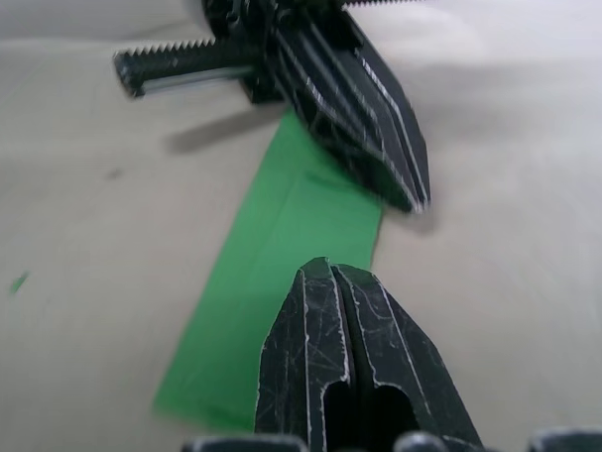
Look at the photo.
the point at [492, 130] depth estimate: 5.9 inches
sensor-to-paper at [277, 250] distance: 4.4 inches
the point at [279, 116] camera range: 6.2 inches
the paper at [277, 250] distance from the point at [343, 356]: 2.1 inches
